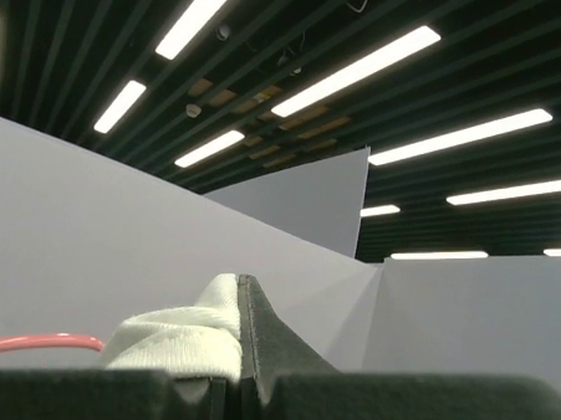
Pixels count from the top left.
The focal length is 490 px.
I'm wondering how far the point at (508, 109) is from the point at (343, 132).
a: 0.48 m
b: 0.12 m
c: 0.95 m
d: 0.24 m
c
How much distance separates the camera from the point at (49, 109)?
a: 0.86 m
b: 3.58 m
c: 1.75 m
d: 7.31 m
b
From where the camera is, is the point at (343, 132) the more distant one compared to the point at (335, 77)?
a: No
b: Yes
b
Need to know the nearer one: the point at (238, 87) or the point at (245, 375).
a: the point at (245, 375)
b: the point at (238, 87)
a
how far away is the point at (508, 109) from the camera in this shot
a: 2.57 m
b: 11.70 m
c: 5.49 m
d: 1.21 m
a
